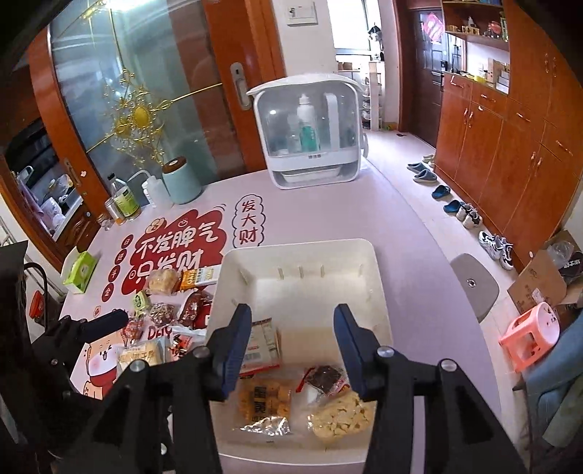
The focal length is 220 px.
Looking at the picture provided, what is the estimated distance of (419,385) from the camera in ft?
0.20

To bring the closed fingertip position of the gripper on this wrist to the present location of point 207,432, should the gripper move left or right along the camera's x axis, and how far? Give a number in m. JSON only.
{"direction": "left", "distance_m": 0.023}

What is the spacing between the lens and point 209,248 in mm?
511

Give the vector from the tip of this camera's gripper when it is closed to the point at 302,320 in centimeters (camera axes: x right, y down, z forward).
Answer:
(1.6, 7.9, 23.0)

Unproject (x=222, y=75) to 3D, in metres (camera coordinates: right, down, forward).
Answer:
(-0.206, -0.519, 0.482)

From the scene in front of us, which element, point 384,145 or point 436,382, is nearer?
point 436,382

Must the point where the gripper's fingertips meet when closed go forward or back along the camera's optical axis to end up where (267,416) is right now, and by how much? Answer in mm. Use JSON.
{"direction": "forward", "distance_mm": 100}

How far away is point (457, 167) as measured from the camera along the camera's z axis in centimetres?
144.5

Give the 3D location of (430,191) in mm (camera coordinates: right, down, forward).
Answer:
(1214, -526, 1638)

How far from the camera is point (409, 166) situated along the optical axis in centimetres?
188.5

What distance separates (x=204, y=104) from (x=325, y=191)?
0.48 meters

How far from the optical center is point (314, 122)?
1.609 feet

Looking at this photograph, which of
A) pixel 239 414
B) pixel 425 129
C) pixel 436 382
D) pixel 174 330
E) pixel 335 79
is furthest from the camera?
pixel 425 129

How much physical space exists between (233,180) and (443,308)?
2.288 ft

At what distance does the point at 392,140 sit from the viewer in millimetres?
2369

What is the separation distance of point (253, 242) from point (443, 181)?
6.725ft

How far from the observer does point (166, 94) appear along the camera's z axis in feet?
1.62

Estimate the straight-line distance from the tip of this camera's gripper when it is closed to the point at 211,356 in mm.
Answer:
64

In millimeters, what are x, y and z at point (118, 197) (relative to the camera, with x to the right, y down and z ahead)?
(-619, -192, 601)

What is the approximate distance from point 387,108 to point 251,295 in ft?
10.62

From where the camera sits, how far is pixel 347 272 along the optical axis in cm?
39.6

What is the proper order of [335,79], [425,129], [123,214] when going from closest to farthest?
[335,79] → [123,214] → [425,129]

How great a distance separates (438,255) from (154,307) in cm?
60.2

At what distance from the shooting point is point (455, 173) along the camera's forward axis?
1.50 metres

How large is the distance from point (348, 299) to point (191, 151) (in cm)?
70.0

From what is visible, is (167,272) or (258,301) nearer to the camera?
(258,301)
